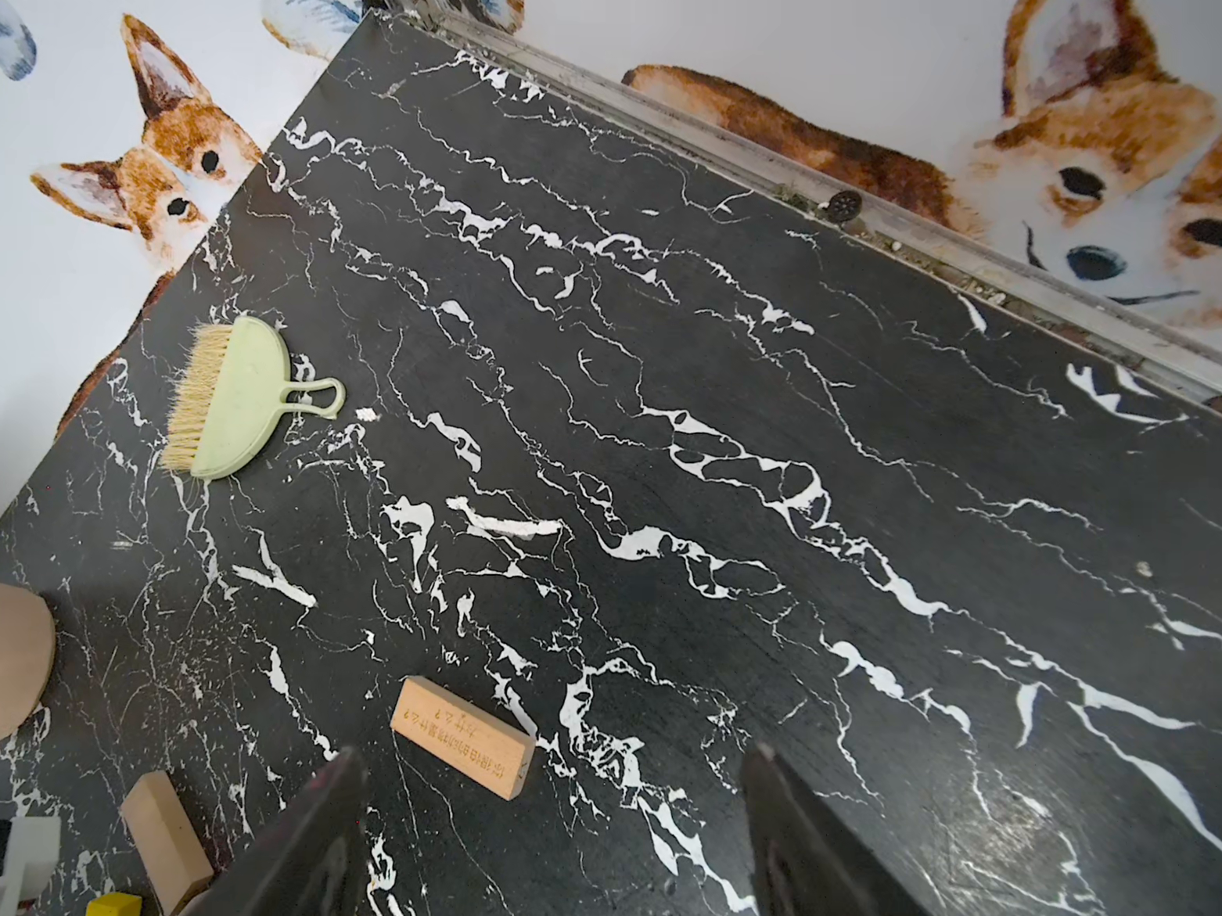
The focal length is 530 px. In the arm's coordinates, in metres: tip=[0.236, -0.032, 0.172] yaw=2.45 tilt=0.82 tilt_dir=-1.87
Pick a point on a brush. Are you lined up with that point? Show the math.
Brush: at (236, 399)
Where the gripper would land, going straight down: (696, 691)
Error right in the image: about -0.319 m
Error up in the image: about 0.178 m
Image right, in the arm's axes = (cos(yaw), sin(yaw)) = (cos(2.45), sin(2.45)) = (-0.770, 0.638)
Image up, in the arm's axes = (-sin(yaw), cos(yaw)) = (-0.638, -0.770)
Move = error right * image right + error up * image up = -0.319 * (-0.770, 0.638) + 0.178 * (-0.638, -0.770) = (0.132, -0.341) m
Goal = tip + move = (0.236, -0.032) + (0.132, -0.341) = (0.368, -0.373) m
Distance to move = sqrt(0.132^2 + (-0.341)^2) = 0.366 m
Lined up (within 0.02 m)? 0.366 >= 0.02, so no
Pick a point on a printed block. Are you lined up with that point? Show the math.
Printed block: at (463, 738)
Where the gripper would land, going straight down: (696, 691)
Error right in the image: about -0.112 m
Error up in the image: about -0.023 m
Image right, in the arm's axes = (cos(yaw), sin(yaw)) = (cos(2.45), sin(2.45)) = (-0.770, 0.638)
Image up, in the arm's axes = (-sin(yaw), cos(yaw)) = (-0.638, -0.770)
Move = error right * image right + error up * image up = -0.112 * (-0.770, 0.638) + (-0.023) * (-0.638, -0.770) = (0.101, -0.054) m
Goal = tip + move = (0.236, -0.032) + (0.101, -0.054) = (0.337, -0.086) m
Distance to move = sqrt(0.101^2 + (-0.054)^2) = 0.115 m
Lined up (within 0.02 m)? 0.115 >= 0.02, so no
